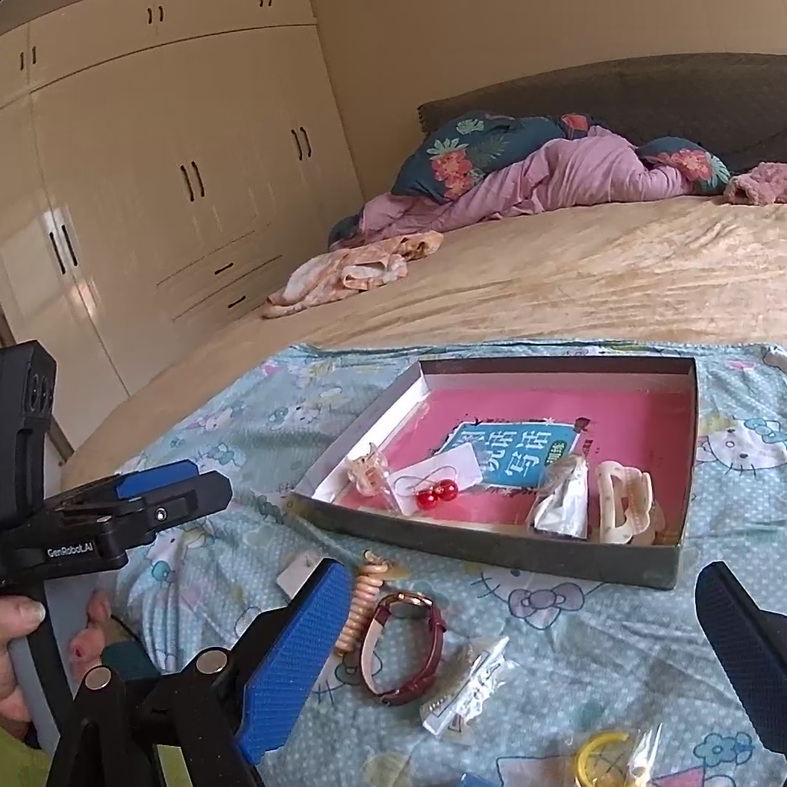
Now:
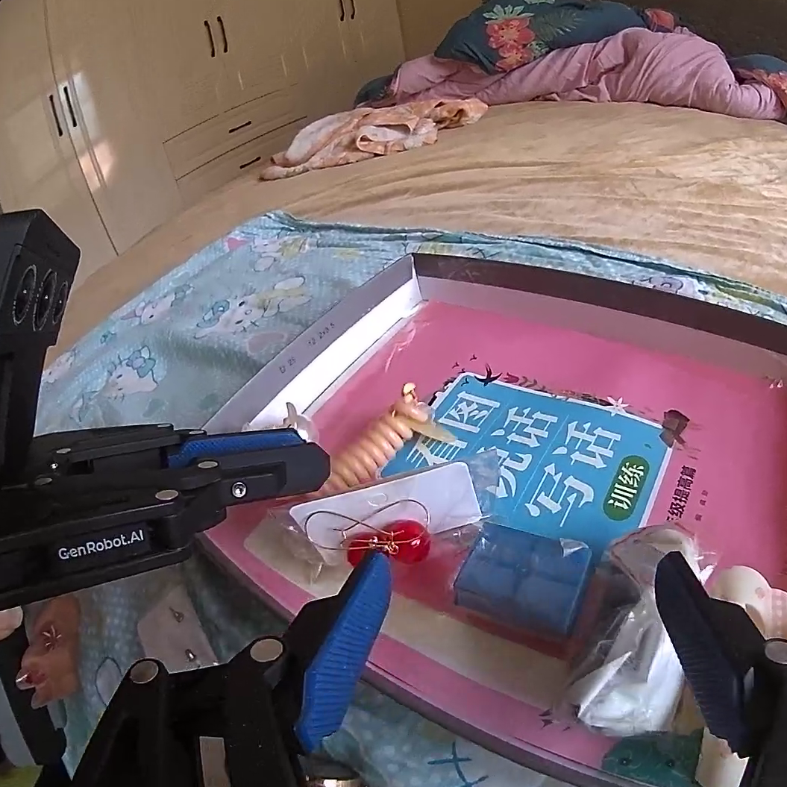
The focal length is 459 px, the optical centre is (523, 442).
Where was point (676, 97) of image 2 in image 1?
[598, 195]
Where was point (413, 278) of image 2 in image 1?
[421, 377]
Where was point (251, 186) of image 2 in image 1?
[258, 324]
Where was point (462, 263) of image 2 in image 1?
[451, 363]
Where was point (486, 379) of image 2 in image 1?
[476, 423]
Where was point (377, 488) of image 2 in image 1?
[431, 460]
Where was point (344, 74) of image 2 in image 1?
[308, 210]
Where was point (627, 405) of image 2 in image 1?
[554, 419]
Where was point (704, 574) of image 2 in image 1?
[588, 467]
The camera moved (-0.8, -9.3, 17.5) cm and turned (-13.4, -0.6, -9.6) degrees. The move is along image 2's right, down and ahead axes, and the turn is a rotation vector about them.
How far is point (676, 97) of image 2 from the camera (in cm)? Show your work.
Match in image 1: (598, 195)
Lens distortion: too large to triangulate
Depth by eye ≈ 95.4 cm
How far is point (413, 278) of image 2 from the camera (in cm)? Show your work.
Match in image 1: (421, 377)
Lens distortion: too large to triangulate
Depth by eye ≈ 30.5 cm
